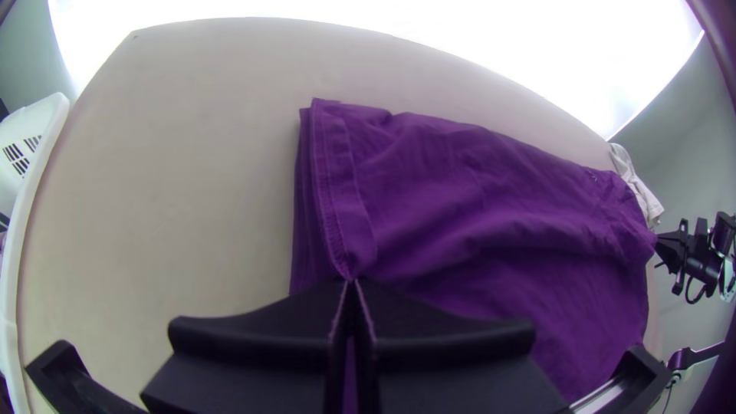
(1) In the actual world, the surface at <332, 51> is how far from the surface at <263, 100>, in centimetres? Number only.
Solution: 11.1
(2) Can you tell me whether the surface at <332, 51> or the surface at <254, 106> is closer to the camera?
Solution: surface at <254, 106>
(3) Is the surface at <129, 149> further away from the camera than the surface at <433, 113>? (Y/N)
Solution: N
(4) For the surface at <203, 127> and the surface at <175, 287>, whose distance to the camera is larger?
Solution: surface at <203, 127>
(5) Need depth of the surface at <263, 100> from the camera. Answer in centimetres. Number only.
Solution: 19.6
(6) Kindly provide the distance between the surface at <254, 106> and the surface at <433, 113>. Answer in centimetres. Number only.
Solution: 16.8
